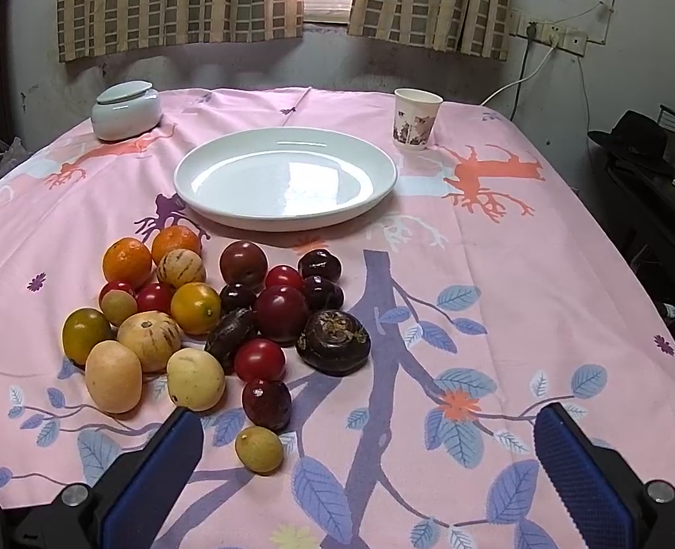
how far between point 54,496 and point 281,392
(a) 0.071 m (b) 0.107 m (c) 0.047 m (d) 0.161 m
d
Estimate the distance from the camera to point 142,329.
(a) 0.799 m (b) 0.443 m (c) 0.136 m (d) 0.245 m
d
What's farther from the viewpoint: point 300,315 or point 330,444?
(a) point 300,315 (b) point 330,444
a
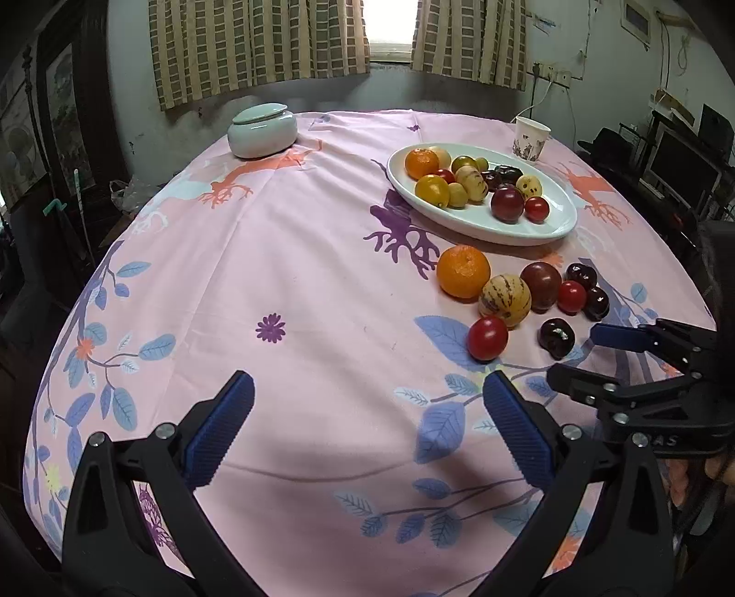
how far between point 544,97 and point 433,160
(a) 0.292 m (b) 1.128 m (c) 0.574 m (d) 0.148 m
b
Estimate the distance from the camera to point 494,246.
(a) 0.266 m (b) 0.122 m (c) 0.056 m (d) 0.578 m
a
What's farther from the viewpoint: point 433,160 or point 544,97?
(a) point 433,160 (b) point 544,97
b
